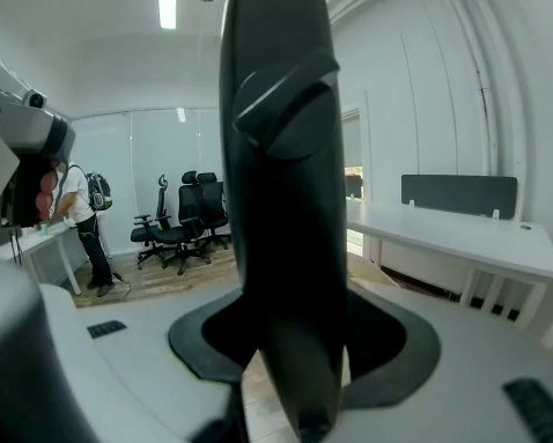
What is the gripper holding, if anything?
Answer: Nothing that can be seen
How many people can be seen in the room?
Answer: One
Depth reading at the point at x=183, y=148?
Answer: 9 ft
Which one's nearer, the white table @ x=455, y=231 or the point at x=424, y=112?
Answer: the white table @ x=455, y=231
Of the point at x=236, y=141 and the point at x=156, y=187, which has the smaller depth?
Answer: the point at x=236, y=141
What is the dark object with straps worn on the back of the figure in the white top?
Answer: It is a backpack.
